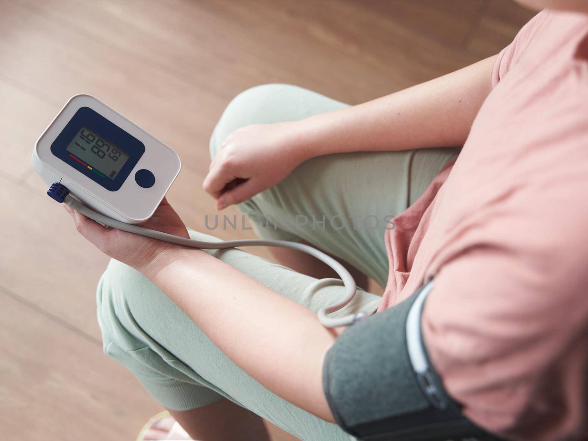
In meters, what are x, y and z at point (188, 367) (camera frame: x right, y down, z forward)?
(-0.14, 0.19, 0.63)

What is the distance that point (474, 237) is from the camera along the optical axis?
1.15 ft

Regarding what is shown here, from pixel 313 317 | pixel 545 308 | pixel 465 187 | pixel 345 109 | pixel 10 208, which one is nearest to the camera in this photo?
pixel 545 308

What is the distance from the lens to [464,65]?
130 centimetres

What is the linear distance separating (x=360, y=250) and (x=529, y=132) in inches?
15.1

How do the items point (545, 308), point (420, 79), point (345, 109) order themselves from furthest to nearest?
point (420, 79)
point (345, 109)
point (545, 308)

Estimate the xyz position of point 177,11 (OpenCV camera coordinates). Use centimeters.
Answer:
(-32, -57, 132)

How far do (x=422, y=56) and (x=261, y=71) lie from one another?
439mm

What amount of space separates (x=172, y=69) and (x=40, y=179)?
419 mm

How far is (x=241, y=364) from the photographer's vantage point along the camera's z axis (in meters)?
0.50

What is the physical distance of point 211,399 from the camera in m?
0.70

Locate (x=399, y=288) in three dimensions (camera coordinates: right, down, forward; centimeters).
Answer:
(12, 7, 53)

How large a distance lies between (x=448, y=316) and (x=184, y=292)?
1.02 ft

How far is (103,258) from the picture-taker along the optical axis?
40.9 inches

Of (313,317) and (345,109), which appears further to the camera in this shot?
(345,109)

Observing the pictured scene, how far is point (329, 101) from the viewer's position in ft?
2.52

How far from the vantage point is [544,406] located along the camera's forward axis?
12.5 inches

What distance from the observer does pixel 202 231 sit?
1080 mm

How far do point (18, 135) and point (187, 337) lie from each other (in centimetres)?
82

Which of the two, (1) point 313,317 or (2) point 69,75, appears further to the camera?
(2) point 69,75

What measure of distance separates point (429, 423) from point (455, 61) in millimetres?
1140

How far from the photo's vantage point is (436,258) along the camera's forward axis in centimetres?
40

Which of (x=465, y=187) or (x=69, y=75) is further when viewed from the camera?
(x=69, y=75)
